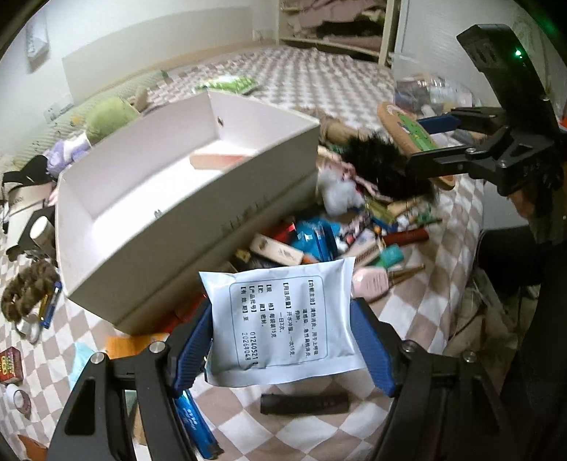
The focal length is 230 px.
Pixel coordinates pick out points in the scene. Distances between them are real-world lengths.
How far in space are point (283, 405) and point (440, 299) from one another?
0.712ft

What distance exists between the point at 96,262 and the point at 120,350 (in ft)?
0.398

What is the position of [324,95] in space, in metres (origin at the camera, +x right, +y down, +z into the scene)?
(0.128, -0.429, 0.611)

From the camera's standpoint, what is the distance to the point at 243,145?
382mm

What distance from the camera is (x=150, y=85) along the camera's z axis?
784 mm

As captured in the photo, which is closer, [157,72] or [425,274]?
[425,274]

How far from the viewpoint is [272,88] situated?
64.7 centimetres

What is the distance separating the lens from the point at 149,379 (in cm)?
5.0

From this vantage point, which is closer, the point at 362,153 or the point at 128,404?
the point at 128,404

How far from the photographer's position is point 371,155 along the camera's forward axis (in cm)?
31.3

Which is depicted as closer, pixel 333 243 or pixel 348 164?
pixel 333 243

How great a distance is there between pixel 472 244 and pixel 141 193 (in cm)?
56.6

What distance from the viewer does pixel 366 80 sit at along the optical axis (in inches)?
29.90

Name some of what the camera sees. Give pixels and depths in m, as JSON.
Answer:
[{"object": "clutter", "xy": [320, 240], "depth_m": 0.252}, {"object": "white sachet", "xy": [279, 321], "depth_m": 0.107}, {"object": "black feathery tuft", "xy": [386, 164], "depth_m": 0.295}, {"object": "box", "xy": [167, 197], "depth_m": 0.325}]

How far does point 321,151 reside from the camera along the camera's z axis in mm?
357

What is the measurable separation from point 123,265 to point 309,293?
142mm

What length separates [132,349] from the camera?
169 millimetres

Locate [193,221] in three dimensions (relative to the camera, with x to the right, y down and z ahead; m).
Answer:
(-0.077, -0.008, 0.180)
